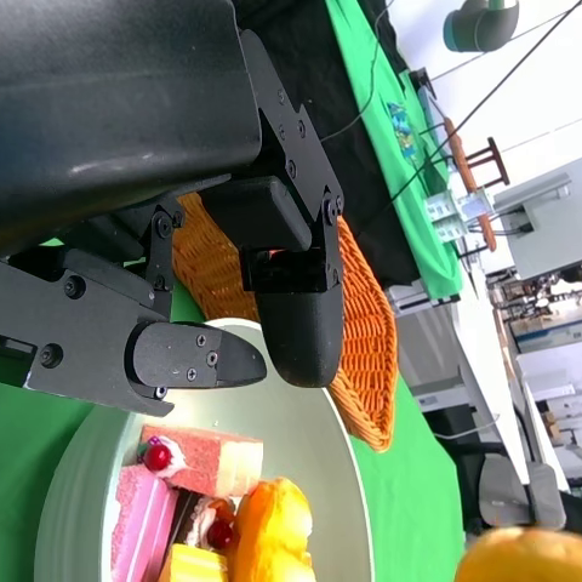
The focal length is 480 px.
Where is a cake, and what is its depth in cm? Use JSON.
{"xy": [210, 463], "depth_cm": 25.7}
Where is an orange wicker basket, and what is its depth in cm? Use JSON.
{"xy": [372, 387], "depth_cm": 45.8}
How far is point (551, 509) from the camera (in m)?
1.661
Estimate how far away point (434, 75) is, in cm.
184.4
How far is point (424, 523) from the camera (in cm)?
64.5
